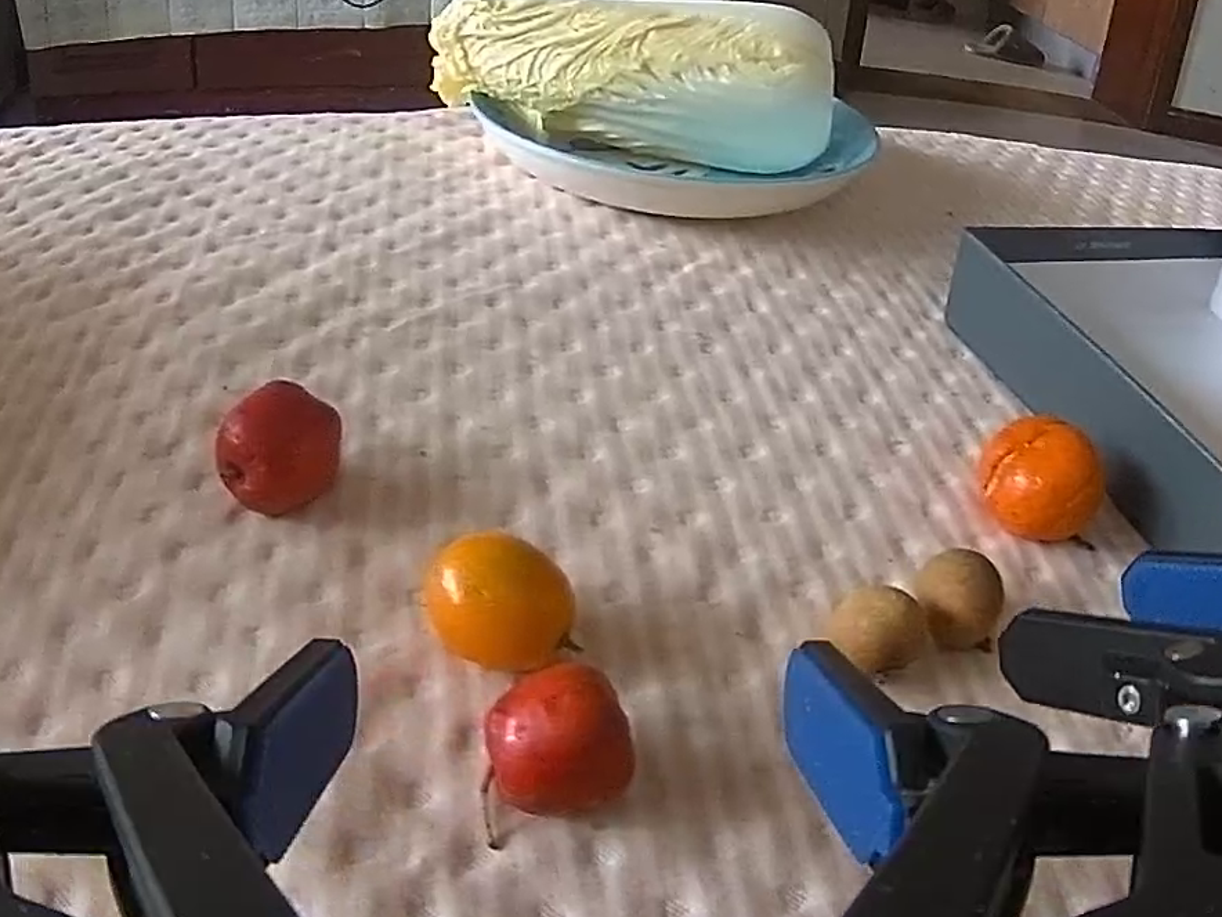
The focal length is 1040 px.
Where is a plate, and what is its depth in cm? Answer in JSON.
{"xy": [687, 184], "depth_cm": 42.2}
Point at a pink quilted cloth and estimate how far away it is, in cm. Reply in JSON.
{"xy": [51, 329], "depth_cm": 34.5}
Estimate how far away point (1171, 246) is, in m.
0.416
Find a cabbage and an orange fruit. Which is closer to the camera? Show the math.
Cabbage: pixel (646, 87), depth ≈ 46.3 cm
Orange fruit: pixel (501, 602), depth ≈ 23.0 cm
Comparison: 23.0 < 46.3
Answer: orange fruit
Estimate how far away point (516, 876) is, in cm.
19.6
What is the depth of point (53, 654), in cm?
22.7
